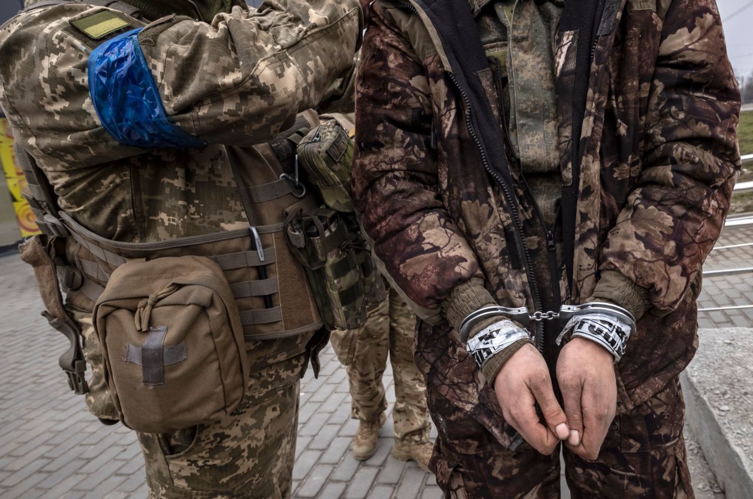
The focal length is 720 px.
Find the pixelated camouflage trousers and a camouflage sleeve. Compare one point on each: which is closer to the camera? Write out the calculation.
Pixelated camouflage trousers: at (373, 363), depth ≈ 216.0 cm
Camouflage sleeve: at (403, 175), depth ≈ 119.5 cm
Comparison: 119.5 < 216.0
Answer: camouflage sleeve
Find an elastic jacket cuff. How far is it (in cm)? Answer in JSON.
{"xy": [622, 293], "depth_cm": 106.6}
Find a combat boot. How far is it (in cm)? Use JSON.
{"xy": [367, 437], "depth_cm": 225.3}
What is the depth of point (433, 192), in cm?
120.2
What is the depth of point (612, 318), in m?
1.047
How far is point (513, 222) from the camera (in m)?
1.155
